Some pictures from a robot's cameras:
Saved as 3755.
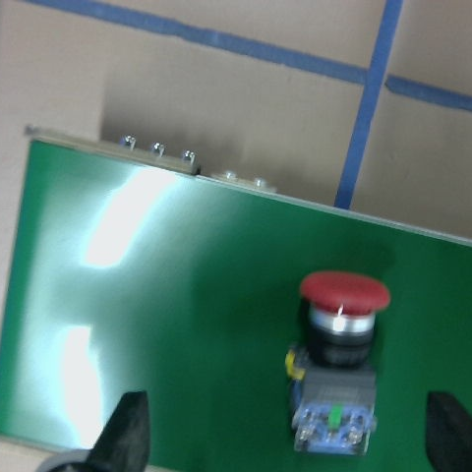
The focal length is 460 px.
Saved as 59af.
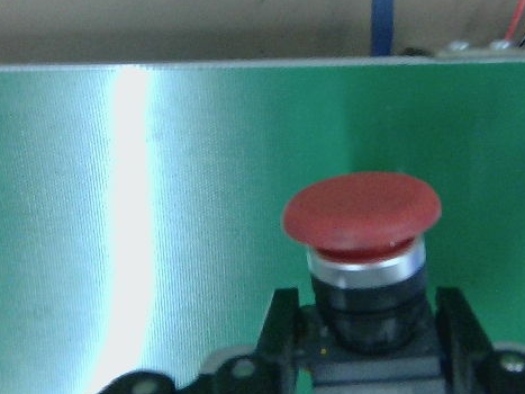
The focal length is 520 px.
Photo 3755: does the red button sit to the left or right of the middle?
right
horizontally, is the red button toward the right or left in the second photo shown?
right
